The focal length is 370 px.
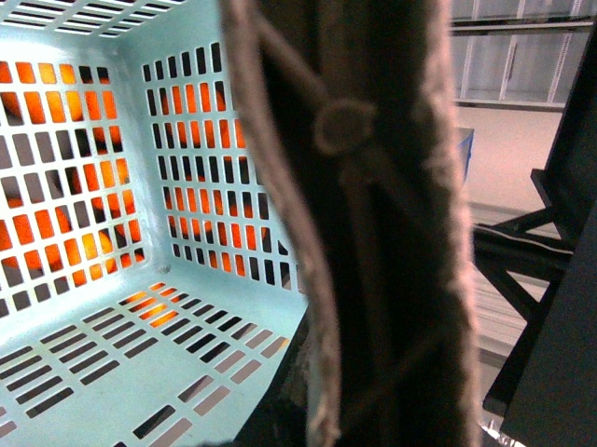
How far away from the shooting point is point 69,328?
0.276 metres

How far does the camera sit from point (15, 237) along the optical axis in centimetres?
25.1

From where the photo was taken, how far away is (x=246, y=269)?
0.956 ft

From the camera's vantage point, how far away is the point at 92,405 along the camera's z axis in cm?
21.6

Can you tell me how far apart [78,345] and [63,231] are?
0.085 metres

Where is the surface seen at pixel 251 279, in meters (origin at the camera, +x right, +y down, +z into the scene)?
(-0.036, 0.040, 0.292)

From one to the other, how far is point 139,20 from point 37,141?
107mm

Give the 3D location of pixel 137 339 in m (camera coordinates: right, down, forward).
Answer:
(-0.115, 0.080, 0.265)

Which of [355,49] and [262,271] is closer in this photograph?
[355,49]

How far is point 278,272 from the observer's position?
278mm

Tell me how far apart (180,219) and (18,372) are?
15.0cm

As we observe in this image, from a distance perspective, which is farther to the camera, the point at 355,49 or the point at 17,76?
the point at 17,76

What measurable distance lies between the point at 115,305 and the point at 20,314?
6.2 cm

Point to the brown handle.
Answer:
[374, 232]

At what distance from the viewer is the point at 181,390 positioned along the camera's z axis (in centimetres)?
22.6

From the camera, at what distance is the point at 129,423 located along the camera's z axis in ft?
0.674

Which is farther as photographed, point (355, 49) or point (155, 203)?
point (155, 203)

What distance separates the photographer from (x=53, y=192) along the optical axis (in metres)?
0.264
